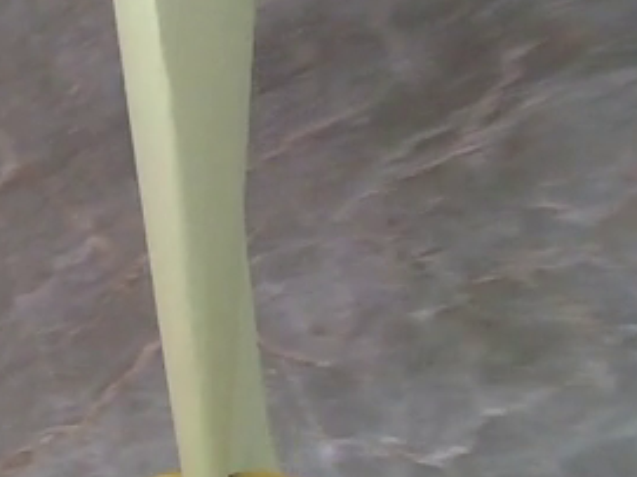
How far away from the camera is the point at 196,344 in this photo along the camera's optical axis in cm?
7.3

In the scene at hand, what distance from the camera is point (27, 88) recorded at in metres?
0.257

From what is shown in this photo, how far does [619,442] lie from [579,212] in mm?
49

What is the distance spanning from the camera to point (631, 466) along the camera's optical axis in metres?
0.201

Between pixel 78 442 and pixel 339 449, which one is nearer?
pixel 339 449

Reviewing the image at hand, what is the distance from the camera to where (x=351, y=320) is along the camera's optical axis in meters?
0.222

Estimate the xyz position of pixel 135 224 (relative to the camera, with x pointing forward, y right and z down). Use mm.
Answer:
(243, -49, -4)

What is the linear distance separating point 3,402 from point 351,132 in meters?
0.122

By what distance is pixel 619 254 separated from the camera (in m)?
0.205

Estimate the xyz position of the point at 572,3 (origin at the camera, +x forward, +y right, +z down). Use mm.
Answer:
(212, 56, -53)

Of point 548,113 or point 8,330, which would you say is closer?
point 548,113

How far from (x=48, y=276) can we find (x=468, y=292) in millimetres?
114

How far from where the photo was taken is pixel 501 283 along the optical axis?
0.212m

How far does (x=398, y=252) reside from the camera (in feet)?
0.721

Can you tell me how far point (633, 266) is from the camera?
204 millimetres

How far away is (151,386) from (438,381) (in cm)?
7.3

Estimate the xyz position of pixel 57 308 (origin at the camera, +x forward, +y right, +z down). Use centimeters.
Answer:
(24.8, -7.1, 1.9)

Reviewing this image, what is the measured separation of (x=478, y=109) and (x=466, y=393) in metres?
0.064

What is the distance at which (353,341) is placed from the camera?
0.222m

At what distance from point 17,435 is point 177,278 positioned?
19.7 cm

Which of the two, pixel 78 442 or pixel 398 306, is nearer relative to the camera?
pixel 398 306
